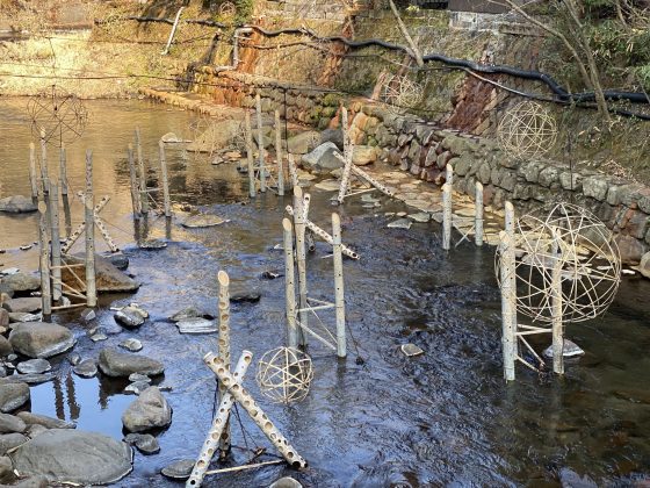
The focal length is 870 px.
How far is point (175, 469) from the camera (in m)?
9.141
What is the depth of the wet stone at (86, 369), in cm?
1164.1
